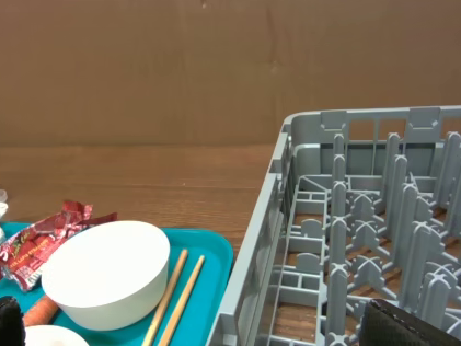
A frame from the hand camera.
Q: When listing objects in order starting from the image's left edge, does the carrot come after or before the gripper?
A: Before
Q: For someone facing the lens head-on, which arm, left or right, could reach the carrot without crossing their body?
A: Right
